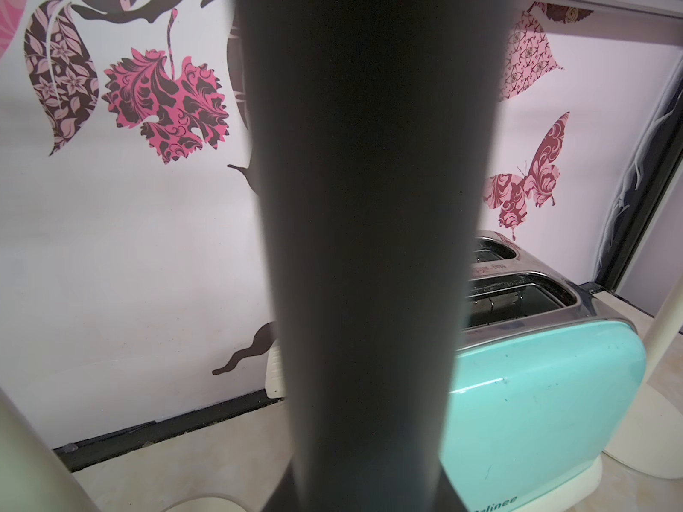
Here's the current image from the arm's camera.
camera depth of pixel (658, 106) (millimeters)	444
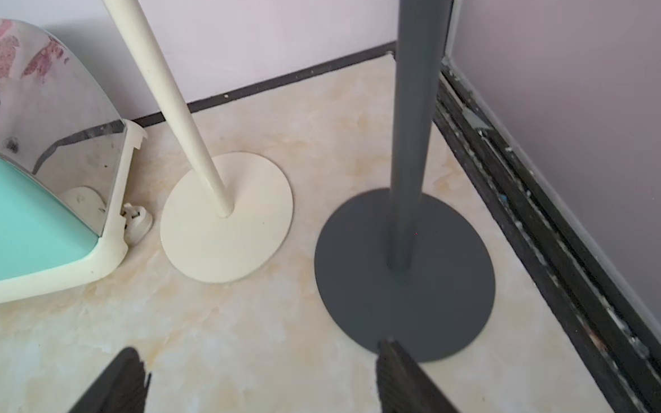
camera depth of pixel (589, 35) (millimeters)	320
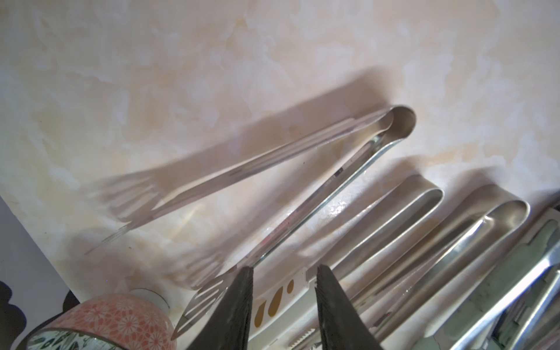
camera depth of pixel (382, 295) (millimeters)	174
